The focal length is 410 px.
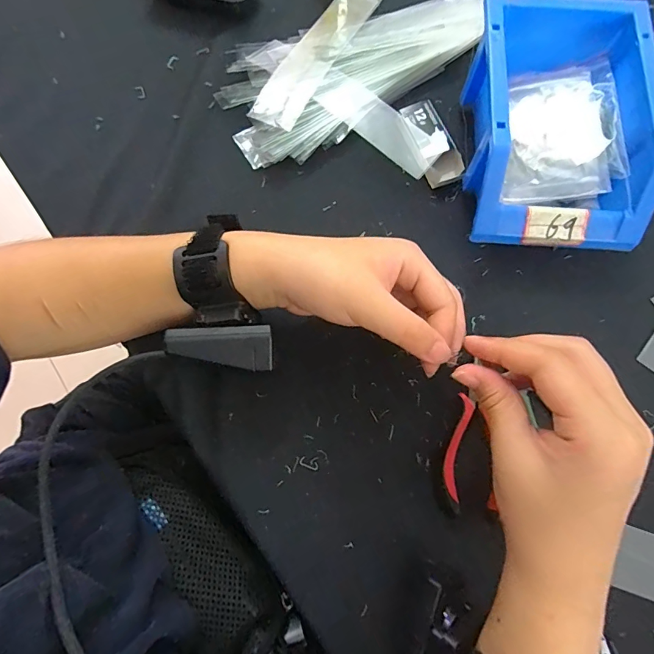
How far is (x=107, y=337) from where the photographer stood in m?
0.293

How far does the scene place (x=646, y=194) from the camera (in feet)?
0.921

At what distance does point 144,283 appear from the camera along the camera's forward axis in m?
0.262

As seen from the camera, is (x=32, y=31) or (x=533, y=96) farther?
(x=32, y=31)

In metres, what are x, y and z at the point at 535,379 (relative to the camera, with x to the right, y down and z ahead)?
(0.105, 0.026, 0.203)

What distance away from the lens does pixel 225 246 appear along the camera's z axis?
254 mm

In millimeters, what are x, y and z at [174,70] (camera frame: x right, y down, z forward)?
(-142, -241, 384)

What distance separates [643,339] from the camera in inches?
12.46

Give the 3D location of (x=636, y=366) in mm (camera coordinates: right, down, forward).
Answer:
(239, 30, 311)

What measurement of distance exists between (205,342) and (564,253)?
29.1cm

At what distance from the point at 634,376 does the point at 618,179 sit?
149mm

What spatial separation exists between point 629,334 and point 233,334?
0.305 metres

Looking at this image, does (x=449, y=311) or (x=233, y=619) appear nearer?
(x=449, y=311)

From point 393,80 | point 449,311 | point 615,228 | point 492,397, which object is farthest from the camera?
point 393,80

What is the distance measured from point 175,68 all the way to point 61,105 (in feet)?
0.357

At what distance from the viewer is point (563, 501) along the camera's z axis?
7.66 inches

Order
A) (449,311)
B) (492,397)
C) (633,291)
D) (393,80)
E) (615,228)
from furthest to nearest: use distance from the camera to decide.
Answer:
(393,80) > (633,291) > (615,228) > (449,311) > (492,397)

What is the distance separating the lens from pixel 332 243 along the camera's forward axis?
251mm

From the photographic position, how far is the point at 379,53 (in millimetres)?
371

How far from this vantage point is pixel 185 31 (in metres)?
0.394

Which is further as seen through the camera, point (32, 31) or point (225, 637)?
point (32, 31)

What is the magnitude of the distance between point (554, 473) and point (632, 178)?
0.747 ft

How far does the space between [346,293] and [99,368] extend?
0.387 meters
